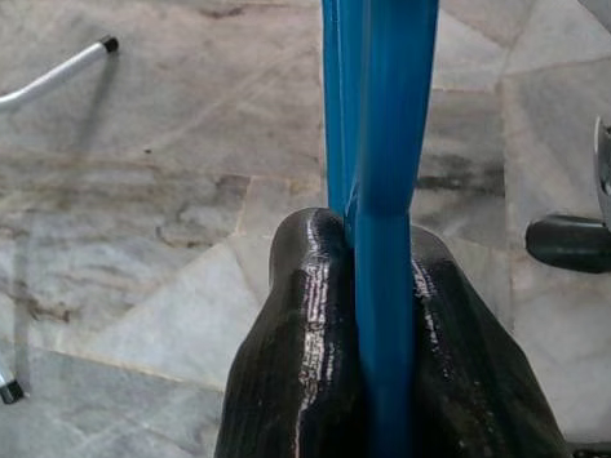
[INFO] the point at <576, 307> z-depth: 66.2 cm.
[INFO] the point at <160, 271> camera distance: 81.2 cm.
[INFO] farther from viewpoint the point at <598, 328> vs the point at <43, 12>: The point at <43, 12>.
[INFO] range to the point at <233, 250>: 79.2 cm.
